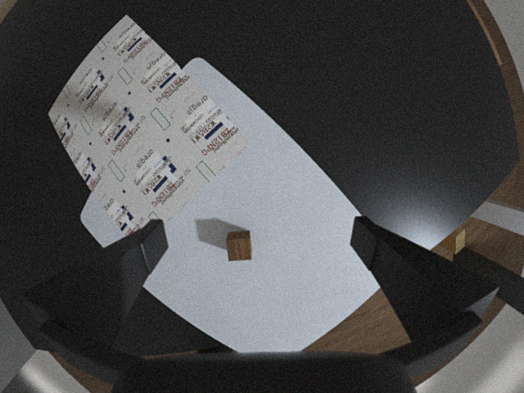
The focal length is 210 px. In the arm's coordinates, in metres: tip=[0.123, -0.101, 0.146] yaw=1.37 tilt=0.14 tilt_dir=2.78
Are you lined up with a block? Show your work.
Block: at (238, 246)
Spot straight below the gripper: (255, 193)
Offset right in the picture ~ -0.020 m
Offset up in the picture ~ -0.054 m
Picture right, in the arm's axes = (cos(yaw), sin(yaw)) = (cos(1.37), sin(1.37)) = (0.199, 0.980)
Picture up, in the arm's axes = (-sin(yaw), cos(yaw)) = (-0.980, 0.199)
Move = offset right * picture right + offset up * picture up = -0.020 * (0.199, 0.980) + (-0.054) * (-0.980, 0.199) = (0.049, -0.030) m
New position = tip + move = (0.123, -0.101) + (0.049, -0.030) = (0.172, -0.131) m
Distance to move = sqrt(0.049**2 + (-0.030)**2) = 0.057 m
Lined up (within 0.02 m)? 0.057 >= 0.02, so no
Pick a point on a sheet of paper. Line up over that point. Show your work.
Sheet of paper: at (142, 128)
Spot straight below the gripper: (255, 193)
Offset right in the picture ~ -0.142 m
Offset up in the picture ~ 0.084 m
Picture right, in the arm's axes = (cos(yaw), sin(yaw)) = (cos(1.37), sin(1.37)) = (0.199, 0.980)
Picture up, in the arm's axes = (-sin(yaw), cos(yaw)) = (-0.980, 0.199)
Move = offset right * picture right + offset up * picture up = -0.142 * (0.199, 0.980) + 0.084 * (-0.980, 0.199) = (-0.111, -0.122) m
New position = tip + move = (0.123, -0.101) + (-0.111, -0.122) = (0.012, -0.223) m
Distance to move = sqrt((-0.111)**2 + (-0.122)**2) = 0.165 m
Lined up already (within 0.02 m)? 0.165 >= 0.02, so no
